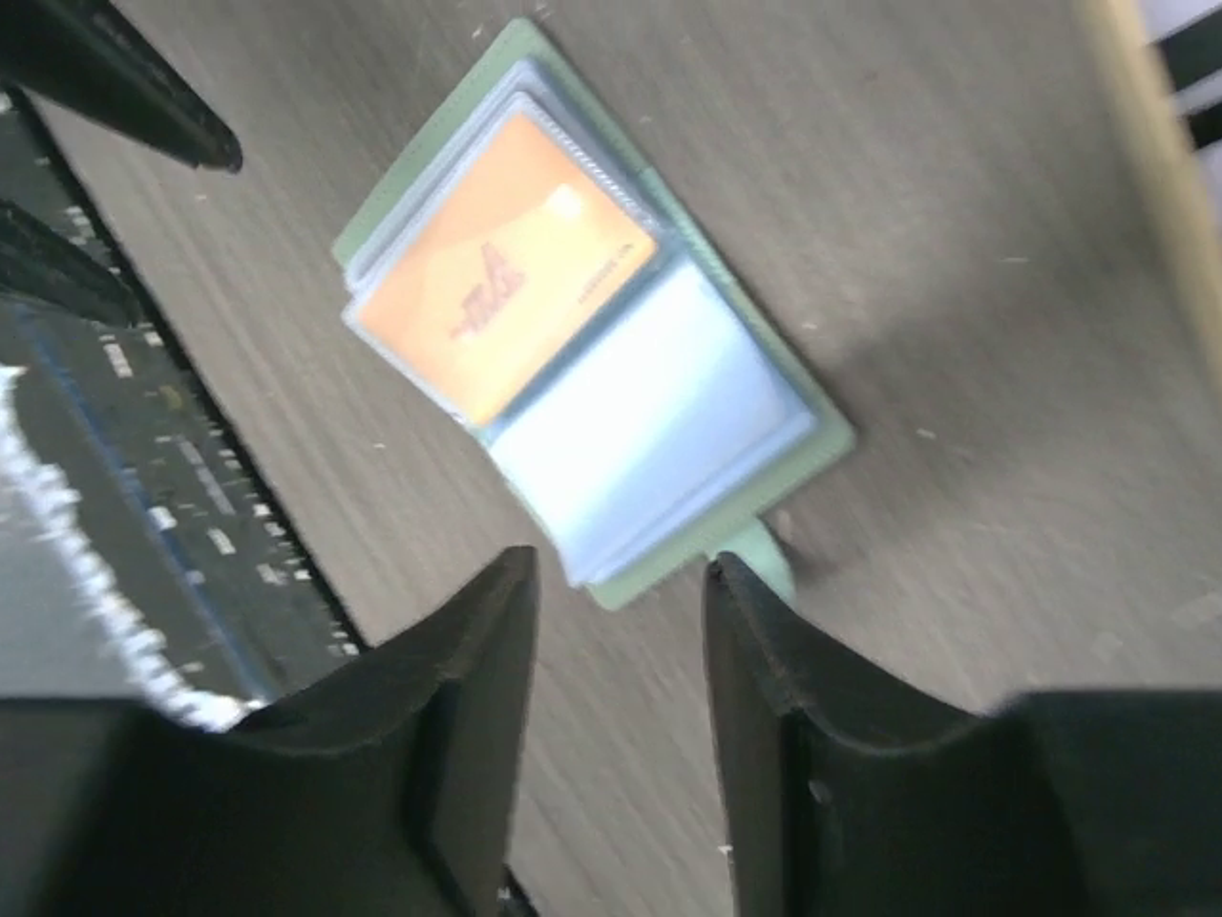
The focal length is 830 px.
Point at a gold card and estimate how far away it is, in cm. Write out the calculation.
Pixel: (531, 247)
Edge pixels: (434, 210), (570, 338)
Size in pixels = sqrt((570 - 434)^2 + (338 - 210)^2) = 187 px
True size: about 5.6 cm
Depth = focal length * true size / size in pixels = 830 * 5.6 / 187 = 24.9 cm
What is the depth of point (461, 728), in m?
0.084
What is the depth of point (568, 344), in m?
0.255
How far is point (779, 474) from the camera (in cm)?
24.6
